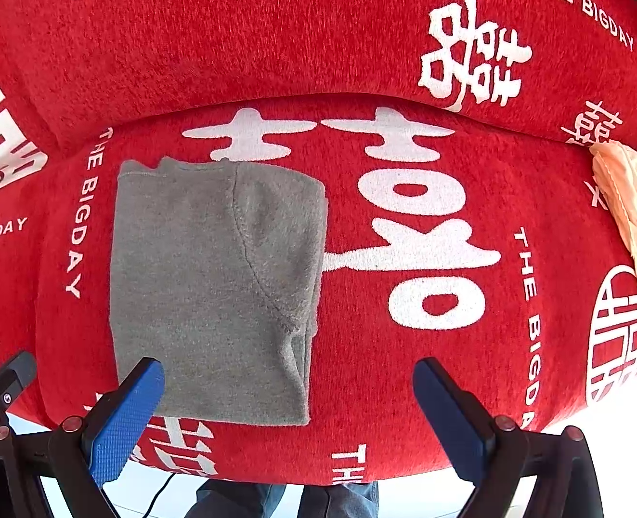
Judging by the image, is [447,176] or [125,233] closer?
[125,233]

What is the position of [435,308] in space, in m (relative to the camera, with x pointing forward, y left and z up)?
(0.302, -0.128, -0.052)

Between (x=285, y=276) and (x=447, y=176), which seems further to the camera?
(x=447, y=176)

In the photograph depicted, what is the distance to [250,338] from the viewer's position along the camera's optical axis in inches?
9.87

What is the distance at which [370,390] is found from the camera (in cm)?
28.1

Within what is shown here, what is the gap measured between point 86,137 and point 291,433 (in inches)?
21.73

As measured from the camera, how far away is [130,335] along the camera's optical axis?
0.244 metres

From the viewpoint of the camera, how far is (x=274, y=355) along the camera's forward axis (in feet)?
0.815

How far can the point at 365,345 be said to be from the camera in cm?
29.0

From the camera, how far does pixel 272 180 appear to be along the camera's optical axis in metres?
0.291

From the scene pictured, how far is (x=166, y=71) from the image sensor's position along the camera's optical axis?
271 mm

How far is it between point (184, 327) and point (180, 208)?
0.398ft

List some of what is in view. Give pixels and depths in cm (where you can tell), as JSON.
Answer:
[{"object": "orange cloth", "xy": [632, 202]}, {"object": "cushion", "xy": [246, 28], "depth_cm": 24.2}]

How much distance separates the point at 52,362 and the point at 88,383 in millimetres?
93

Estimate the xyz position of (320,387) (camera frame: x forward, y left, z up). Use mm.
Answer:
(281, -4, -130)

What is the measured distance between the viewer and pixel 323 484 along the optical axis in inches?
11.32

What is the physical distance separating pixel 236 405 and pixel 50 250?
389mm
